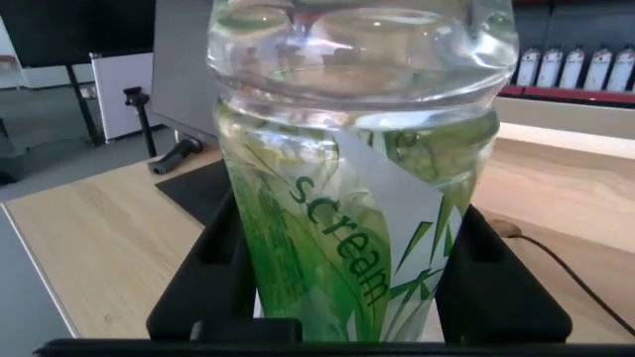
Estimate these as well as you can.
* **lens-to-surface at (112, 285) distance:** 35 centimeters
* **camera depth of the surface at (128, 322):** 30 centimeters
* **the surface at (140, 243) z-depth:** 42 centimeters
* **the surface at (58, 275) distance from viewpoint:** 38 centimeters
